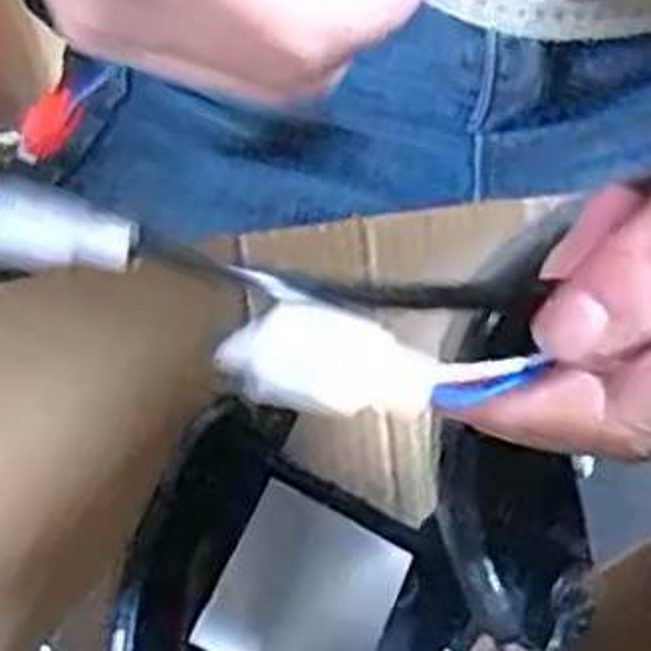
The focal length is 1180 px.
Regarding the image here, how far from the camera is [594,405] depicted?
0.208 m

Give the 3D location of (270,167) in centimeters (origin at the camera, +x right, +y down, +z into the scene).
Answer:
(-2.2, -6.3, 46.6)

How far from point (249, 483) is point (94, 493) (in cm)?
6.5

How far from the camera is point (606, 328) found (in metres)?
0.204

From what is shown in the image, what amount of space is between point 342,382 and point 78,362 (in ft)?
0.915

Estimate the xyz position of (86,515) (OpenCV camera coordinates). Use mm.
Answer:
(-95, 75, 464)

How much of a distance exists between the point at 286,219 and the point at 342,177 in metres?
0.028

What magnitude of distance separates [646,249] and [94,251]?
11.3 centimetres

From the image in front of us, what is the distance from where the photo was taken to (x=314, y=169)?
46.7cm

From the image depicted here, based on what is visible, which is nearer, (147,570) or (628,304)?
(628,304)

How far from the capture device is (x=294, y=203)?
46.5 centimetres

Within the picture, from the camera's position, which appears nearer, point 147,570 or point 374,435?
point 147,570

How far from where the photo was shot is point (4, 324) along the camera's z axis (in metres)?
0.452

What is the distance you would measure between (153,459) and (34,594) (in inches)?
2.76

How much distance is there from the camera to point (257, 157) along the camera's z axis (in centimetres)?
46.6

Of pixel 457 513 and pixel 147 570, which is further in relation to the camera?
pixel 147 570

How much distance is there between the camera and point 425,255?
0.464m

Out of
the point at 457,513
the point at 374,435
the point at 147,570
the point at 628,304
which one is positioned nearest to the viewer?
the point at 628,304

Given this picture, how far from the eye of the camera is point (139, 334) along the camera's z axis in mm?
476

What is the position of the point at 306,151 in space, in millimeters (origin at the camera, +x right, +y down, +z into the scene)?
(-8, -69, 468)

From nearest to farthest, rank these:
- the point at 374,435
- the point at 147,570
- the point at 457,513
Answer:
the point at 457,513 → the point at 147,570 → the point at 374,435

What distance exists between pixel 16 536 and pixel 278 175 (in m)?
0.174

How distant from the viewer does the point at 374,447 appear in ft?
1.637
